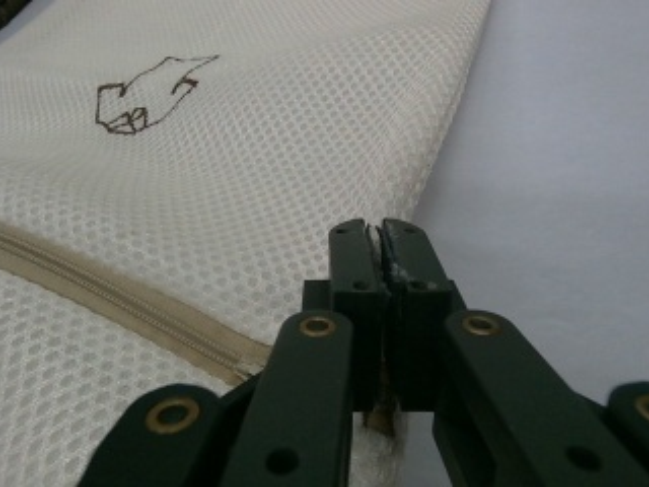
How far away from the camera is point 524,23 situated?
196 millimetres

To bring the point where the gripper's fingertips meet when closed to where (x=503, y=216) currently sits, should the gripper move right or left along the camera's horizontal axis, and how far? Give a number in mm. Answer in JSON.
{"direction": "right", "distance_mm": 45}

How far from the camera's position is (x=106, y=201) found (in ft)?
0.56

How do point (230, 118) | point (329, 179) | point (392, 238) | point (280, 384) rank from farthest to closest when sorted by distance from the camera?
point (230, 118) > point (329, 179) > point (392, 238) > point (280, 384)

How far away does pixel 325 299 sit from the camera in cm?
8.8

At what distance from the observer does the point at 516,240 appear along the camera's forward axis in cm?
13.7

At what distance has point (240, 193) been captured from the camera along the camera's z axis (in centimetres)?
17.8

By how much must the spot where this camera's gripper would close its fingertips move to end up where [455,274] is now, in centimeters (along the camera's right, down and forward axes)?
(2.6, 0.3, 2.5)

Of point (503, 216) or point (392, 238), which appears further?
point (503, 216)

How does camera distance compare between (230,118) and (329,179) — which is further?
(230,118)

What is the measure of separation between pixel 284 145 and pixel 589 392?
13.8 cm

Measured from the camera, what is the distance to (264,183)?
17.8cm

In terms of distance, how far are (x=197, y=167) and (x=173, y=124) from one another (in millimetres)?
35

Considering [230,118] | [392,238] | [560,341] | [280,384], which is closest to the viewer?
[280,384]

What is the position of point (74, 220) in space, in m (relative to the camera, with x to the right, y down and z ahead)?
(-0.088, -0.008, 0.159)

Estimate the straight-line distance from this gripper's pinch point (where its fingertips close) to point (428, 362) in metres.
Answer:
0.04

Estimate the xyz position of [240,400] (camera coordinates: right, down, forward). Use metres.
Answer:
(-0.012, 0.023, 0.066)

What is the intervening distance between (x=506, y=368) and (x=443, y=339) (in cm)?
1.3

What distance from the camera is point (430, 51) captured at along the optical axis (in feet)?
0.61

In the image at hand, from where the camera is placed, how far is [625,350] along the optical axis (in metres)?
0.11

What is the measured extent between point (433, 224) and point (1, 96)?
0.878 ft

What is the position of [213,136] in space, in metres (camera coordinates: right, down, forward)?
(-0.049, -0.048, 0.200)

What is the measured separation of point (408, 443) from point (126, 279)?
0.09 metres

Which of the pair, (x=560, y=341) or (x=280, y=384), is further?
(x=560, y=341)

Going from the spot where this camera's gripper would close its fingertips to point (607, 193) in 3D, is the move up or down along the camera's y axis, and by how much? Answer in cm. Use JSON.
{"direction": "up", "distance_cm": 2.3}

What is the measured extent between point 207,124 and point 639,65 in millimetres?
182

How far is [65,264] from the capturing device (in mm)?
143
